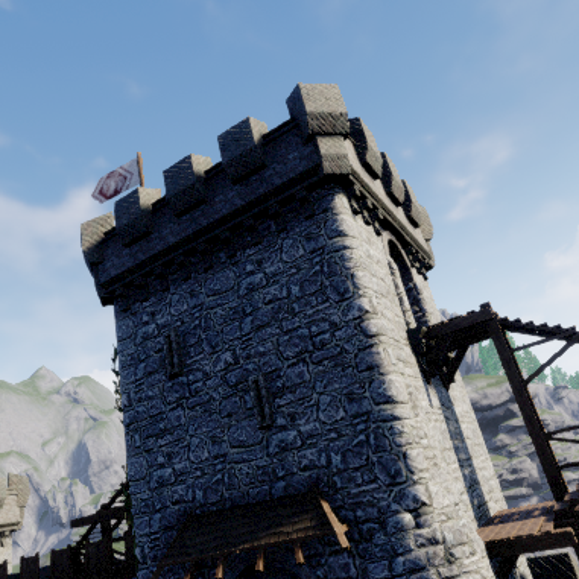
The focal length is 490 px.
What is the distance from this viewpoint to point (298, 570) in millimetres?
12362

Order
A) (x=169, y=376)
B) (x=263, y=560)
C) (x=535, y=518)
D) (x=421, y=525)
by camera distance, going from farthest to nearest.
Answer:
(x=169, y=376), (x=535, y=518), (x=263, y=560), (x=421, y=525)

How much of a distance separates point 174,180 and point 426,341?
10.1 meters

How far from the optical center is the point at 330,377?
13.3 meters

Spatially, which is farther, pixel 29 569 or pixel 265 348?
pixel 29 569

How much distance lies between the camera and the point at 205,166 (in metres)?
17.5

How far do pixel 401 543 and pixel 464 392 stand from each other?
9.95m

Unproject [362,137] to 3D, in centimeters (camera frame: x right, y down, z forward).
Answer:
(251, -522, 1677)

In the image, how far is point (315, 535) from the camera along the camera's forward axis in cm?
1172

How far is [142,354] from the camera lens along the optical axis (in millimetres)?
17224

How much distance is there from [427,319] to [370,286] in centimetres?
602

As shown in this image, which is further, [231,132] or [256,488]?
[231,132]

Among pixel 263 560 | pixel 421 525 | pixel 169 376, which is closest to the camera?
pixel 421 525

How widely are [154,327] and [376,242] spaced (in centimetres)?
830

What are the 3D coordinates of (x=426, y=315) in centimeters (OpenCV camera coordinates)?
(533, 100, 1886)

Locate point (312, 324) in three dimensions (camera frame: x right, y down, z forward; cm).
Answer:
(66, 101, 1401)

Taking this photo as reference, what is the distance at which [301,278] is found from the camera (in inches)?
573

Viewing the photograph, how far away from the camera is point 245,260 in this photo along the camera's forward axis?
15.8m

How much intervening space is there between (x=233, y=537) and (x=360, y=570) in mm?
3564

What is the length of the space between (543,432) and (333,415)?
7.62 metres

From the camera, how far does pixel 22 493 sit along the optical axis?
32.1m

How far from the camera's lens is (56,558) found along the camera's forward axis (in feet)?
67.0

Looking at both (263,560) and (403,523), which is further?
(263,560)
